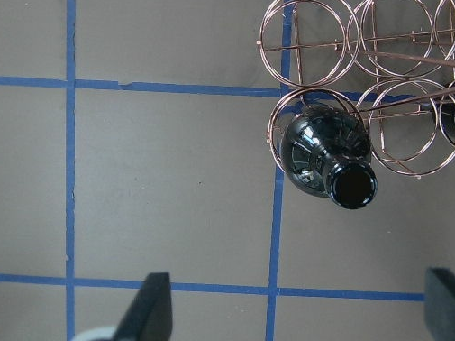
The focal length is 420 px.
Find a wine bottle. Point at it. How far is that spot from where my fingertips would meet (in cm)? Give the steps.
Where the fingertips would meet: pixel (295, 278), depth: about 16.0 cm
Wine bottle: pixel (325, 144), depth: about 30.3 cm
Ahead = object depth - fingertip depth = 30.3 - 16.0 = 14.3 cm
Right of the fingertips: about 3.1 cm
Down from the fingertips: about -4.3 cm
Straight-line distance = sqrt(ahead^2 + right^2 + down^2) = sqrt(14.3^2 + 3.1^2 + (-4.3)^2) = 15.3 cm
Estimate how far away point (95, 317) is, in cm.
50.8
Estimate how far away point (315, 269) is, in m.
0.50
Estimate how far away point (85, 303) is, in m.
0.51
